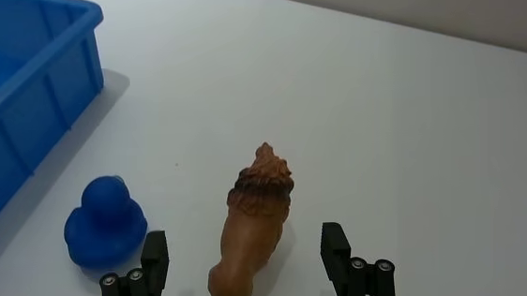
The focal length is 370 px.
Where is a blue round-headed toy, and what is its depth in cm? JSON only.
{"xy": [105, 229], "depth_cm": 20.3}
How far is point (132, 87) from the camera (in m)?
0.331
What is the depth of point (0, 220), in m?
0.233
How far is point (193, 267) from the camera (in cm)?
22.7
